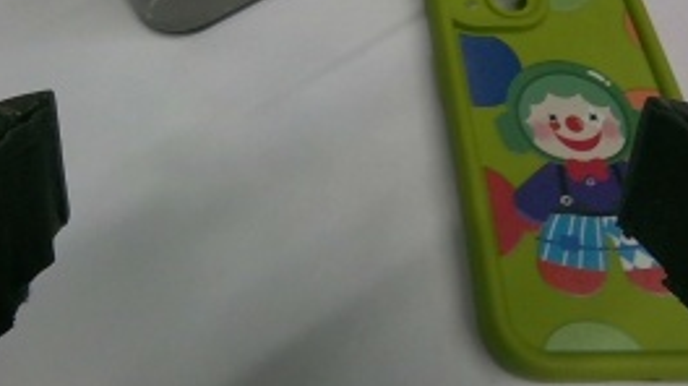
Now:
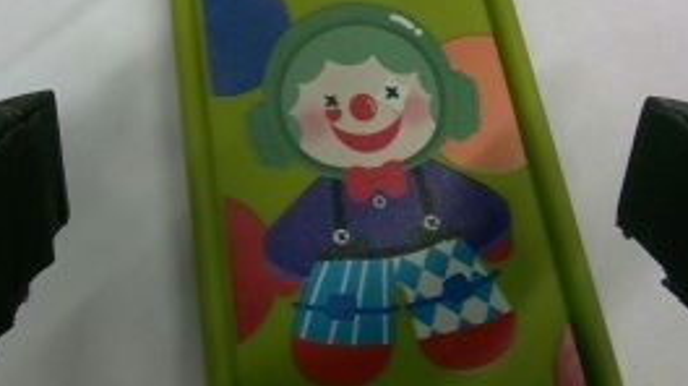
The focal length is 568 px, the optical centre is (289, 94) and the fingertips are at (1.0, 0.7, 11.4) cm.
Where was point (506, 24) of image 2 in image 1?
[668, 86]
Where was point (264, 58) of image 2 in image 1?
[506, 87]
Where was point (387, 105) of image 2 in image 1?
[590, 124]
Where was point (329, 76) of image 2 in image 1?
[550, 102]
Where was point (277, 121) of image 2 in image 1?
[517, 125]
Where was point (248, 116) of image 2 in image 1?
[497, 120]
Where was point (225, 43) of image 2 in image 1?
[479, 74]
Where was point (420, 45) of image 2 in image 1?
[610, 91]
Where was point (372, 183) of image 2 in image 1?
[584, 170]
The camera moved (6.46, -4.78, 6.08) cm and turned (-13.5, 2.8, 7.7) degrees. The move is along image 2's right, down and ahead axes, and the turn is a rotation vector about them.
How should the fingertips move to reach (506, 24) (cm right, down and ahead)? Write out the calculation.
Match in image 1: (668, 86)
Lens distortion: small
Corrected for the turn = (668, 86) rotated by (13.5, -2.8, -7.7) degrees = (630, -98)
Shift in x = 630 - 506 = 124 px
Pixels from centre = 630 - 289 = 341 px
Depth = (focal length * move right - pixels from centre * move ahead) / shift = (568 * 6.46 - 341 * 6.08) / 124 = (3669.28 - 2073.28) / 124 = 1596 / 124 = 12.9 cm
Right of the camera = (x - centre x) * depth / focal length = (506 - 289) * 12.9 / 568 = 4.9 cm
Down from the camera = (y - centre y) * depth / focal length = (24 - 94) * 12.9 / 568 = -1.6 cm
From the fingertips = (right, down, depth) - fingertips = (4.9, -1.6, 12.9) - (1.0, 0.7, 11.4) = (3.9, -2.3, 1.5) cm
Would closing now pinch that exact spot? no
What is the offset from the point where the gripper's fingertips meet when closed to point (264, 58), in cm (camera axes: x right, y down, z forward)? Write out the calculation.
Match in image 1: (506, 87)
Lens distortion: small
Corrected for the turn = (506, 87) rotated by (13.5, -2.8, -7.7) degrees = (470, -76)
Shift in x = 470 - 264 = 206 px
Pixels from centre = 470 - 289 = 181 px
Depth = (focal length * move right - pixels from centre * move ahead) / shift = (568 * 6.46 - 181 * 6.08) / 206 = (3669.28 - 1100.48) / 206 = 2568.8 / 206 = 12.5 cm
Right of the camera = (x - centre x) * depth / focal length = (264 - 289) * 12.5 / 568 = -0.6 cm
Down from the camera = (y - centre y) * depth / focal length = (58 - 94) * 12.5 / 568 = -0.8 cm
From the fingertips = (right, down, depth) - fingertips = (-0.6, -0.8, 12.5) - (1.0, 0.7, 11.4) = (-1.6, -1.5, 1.1) cm
Would closing now pinch that exact spot? no
